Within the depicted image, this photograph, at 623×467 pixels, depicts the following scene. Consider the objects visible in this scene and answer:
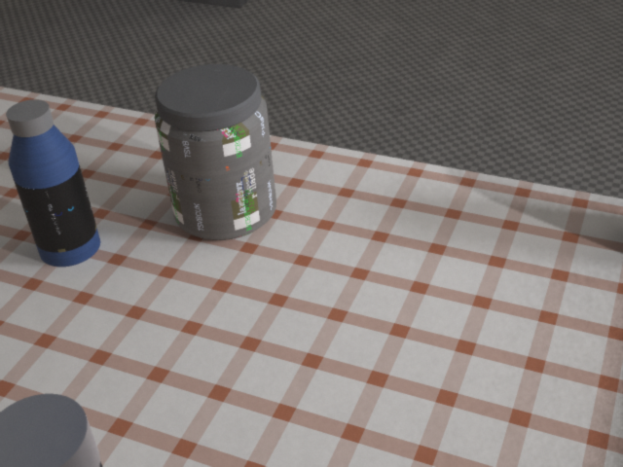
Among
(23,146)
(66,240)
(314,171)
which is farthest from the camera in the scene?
(314,171)

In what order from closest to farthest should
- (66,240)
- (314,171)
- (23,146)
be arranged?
(23,146) < (66,240) < (314,171)

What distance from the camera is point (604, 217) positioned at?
0.663 meters

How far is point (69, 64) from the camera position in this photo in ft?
8.094

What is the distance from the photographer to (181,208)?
25.78 inches

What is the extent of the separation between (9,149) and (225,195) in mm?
277

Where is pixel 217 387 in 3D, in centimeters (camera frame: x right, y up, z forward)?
(-6.2, -10.1, 54.9)

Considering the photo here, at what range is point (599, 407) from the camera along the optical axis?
51.9cm

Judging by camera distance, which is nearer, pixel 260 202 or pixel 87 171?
pixel 260 202

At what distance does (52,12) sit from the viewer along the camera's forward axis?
2.770 metres

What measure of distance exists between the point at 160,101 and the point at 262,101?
0.078 meters

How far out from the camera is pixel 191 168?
0.620 m

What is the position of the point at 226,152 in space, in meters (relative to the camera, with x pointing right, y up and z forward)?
(-0.062, 0.059, 0.611)

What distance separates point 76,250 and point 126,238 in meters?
0.044

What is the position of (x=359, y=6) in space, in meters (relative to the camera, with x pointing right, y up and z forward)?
(0.154, 0.725, 2.669)

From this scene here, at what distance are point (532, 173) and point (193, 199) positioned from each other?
4.624 ft

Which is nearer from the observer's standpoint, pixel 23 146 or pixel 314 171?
pixel 23 146

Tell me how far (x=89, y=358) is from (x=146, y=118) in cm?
31.8

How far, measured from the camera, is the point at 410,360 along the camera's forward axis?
558mm

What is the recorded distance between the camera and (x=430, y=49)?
241.4 cm

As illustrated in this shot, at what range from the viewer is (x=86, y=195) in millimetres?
640

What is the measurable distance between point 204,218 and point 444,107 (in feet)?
5.252
